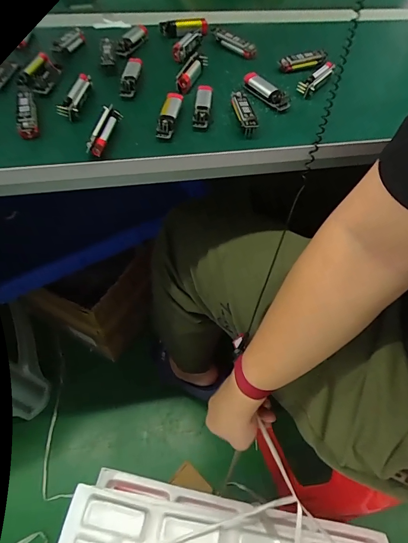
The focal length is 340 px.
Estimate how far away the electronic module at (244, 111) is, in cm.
36.7
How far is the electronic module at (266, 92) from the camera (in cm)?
39.0
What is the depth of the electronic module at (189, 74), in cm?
40.4
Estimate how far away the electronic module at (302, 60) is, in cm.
43.4
